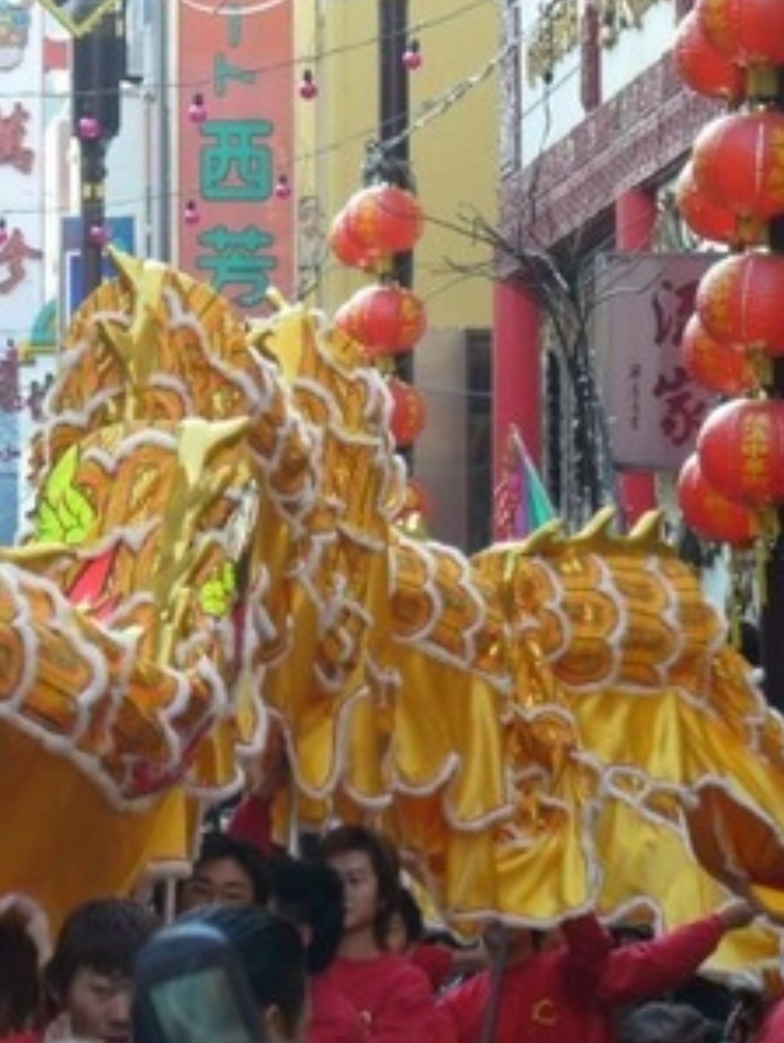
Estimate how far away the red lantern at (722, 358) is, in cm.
1486.7
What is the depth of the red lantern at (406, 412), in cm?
1926.6
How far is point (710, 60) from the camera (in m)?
14.578
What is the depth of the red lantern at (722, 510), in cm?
1503.1
